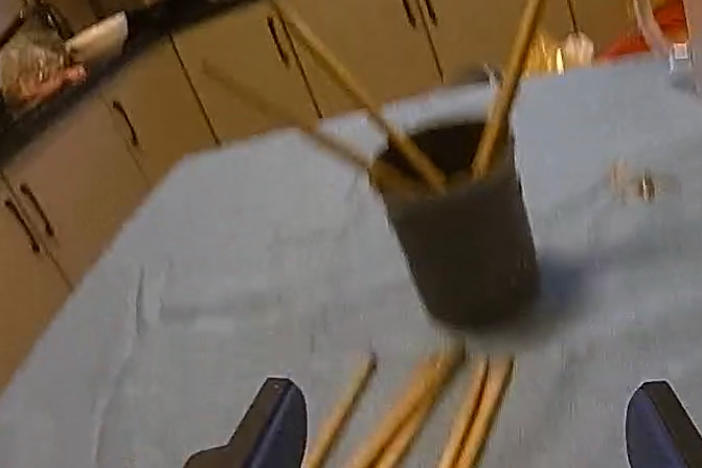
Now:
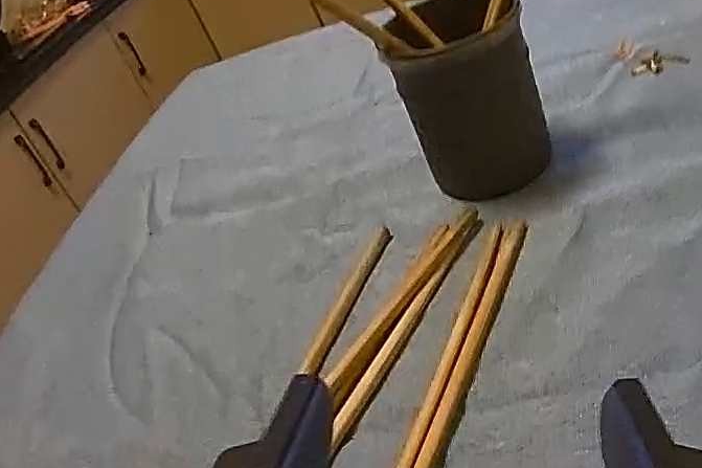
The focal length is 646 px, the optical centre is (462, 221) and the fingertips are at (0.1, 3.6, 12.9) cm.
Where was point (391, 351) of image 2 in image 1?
out of view
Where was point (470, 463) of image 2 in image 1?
out of view
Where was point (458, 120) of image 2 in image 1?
[447, 251]
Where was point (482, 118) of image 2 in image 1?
[471, 250]
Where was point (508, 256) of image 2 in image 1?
[494, 393]
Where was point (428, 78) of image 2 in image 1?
[421, 214]
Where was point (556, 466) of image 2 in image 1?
out of view
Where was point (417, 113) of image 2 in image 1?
[407, 240]
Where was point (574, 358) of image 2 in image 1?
out of view
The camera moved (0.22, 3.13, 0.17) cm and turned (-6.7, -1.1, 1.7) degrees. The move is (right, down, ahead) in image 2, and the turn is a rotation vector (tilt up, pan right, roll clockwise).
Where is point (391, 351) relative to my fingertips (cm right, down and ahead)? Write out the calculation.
In image 1: out of view, so can't triangulate
Depth ≈ 29.9 cm
Right of the camera = (x − centre x) × depth / focal length = (391 − 462) × 29.9 / 646 = -3.3 cm
Down from the camera = (y − centre y) × depth / focal length = (351 − 221) × 29.9 / 646 = 6.0 cm
Offset = (right, down, depth) − fingertips = (-3.3, 6.0, 29.9) − (0.1, 3.6, 12.9) = (-3.4, 2.4, 17.0) cm
Between the fingers? no
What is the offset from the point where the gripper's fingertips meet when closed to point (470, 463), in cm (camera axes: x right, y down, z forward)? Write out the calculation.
In image 1: out of view, so can't triangulate
Depth ≈ 24.4 cm
Right of the camera ≈ 0.3 cm
Down from the camera ≈ 9.6 cm
Offset = (right, down, depth) − fingertips = (0.3, 9.6, 24.4) − (0.1, 3.6, 12.9) = (0.2, 6.0, 11.5) cm
Between the fingers? no
